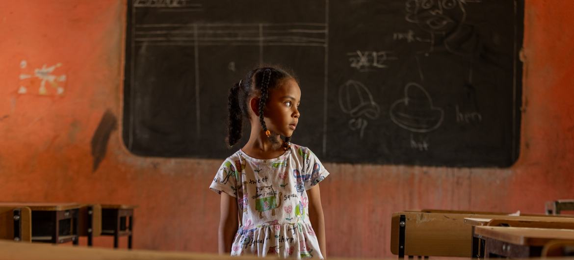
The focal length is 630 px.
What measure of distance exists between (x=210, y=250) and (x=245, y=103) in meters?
2.93

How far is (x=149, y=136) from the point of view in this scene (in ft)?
16.2

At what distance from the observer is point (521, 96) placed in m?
4.65

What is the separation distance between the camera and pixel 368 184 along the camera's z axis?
4730mm

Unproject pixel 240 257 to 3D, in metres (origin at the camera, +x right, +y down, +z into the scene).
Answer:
(-0.05, 0.14, 0.68)

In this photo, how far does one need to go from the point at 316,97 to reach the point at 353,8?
74cm

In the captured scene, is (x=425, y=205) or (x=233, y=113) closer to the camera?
(x=233, y=113)

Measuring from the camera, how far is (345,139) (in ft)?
15.5

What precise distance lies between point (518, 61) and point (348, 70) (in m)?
1.26

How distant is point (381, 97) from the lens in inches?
186

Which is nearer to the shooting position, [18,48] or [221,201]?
[221,201]

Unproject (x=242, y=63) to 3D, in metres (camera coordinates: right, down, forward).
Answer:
(-0.35, -0.52, 4.86)

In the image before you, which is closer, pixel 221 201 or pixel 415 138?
pixel 221 201

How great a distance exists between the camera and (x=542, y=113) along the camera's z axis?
462cm

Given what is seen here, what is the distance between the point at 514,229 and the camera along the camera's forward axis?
155cm

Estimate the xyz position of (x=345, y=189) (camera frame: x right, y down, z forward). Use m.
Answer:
(0.44, 0.45, 4.75)

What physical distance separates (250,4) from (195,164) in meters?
1.32

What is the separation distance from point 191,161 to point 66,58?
134 cm

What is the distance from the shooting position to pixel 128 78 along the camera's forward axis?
4992 millimetres

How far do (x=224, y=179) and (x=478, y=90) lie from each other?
315 centimetres

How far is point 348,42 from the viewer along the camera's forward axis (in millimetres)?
4773
